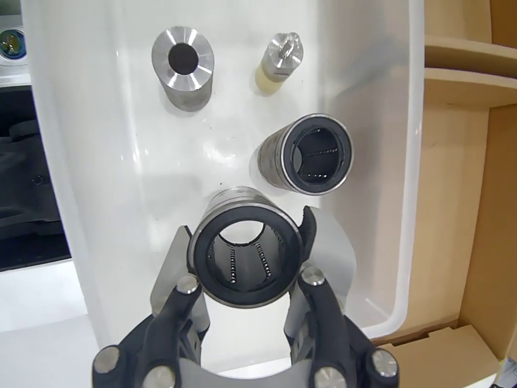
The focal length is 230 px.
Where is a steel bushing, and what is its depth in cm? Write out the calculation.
Position in the image: (184, 73)
Edges: (159, 80), (213, 54)
Size in the image = √((213 − 159)² + (80 − 54)²) = 60 px
Real size ≈ 3.8 cm
Depth = focal length × real size ÷ size in the image = 230 × 3.8 ÷ 60 = 14.6 cm
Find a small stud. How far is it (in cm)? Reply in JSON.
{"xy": [283, 57], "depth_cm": 15.1}
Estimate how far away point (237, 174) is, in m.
0.212
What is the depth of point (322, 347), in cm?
6.7
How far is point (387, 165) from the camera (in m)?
0.146
